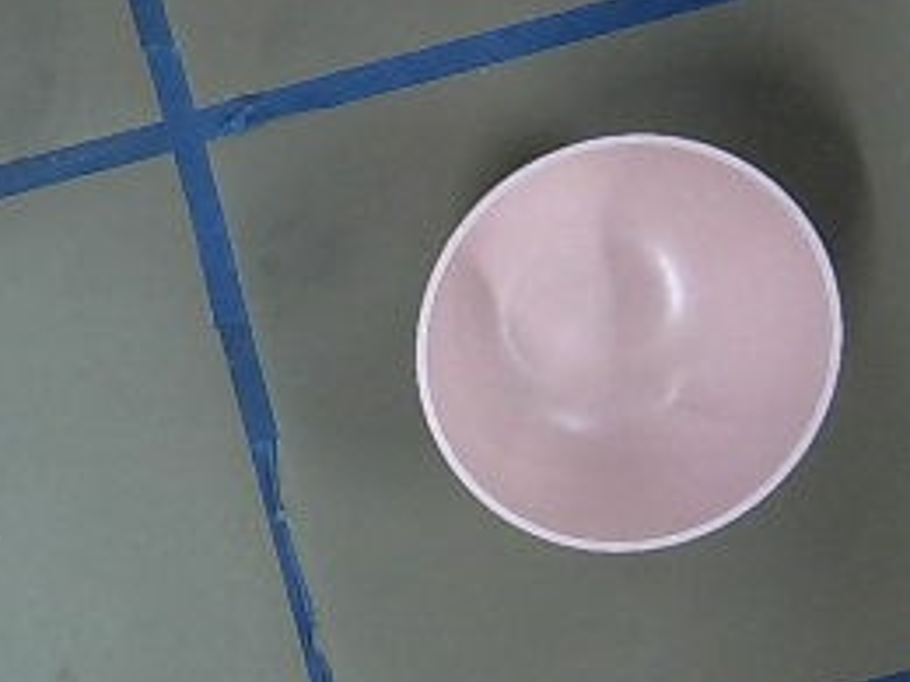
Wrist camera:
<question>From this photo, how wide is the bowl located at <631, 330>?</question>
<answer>Roughly 11.9 centimeters</answer>
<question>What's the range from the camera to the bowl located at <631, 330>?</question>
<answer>Roughly 50.7 centimeters</answer>
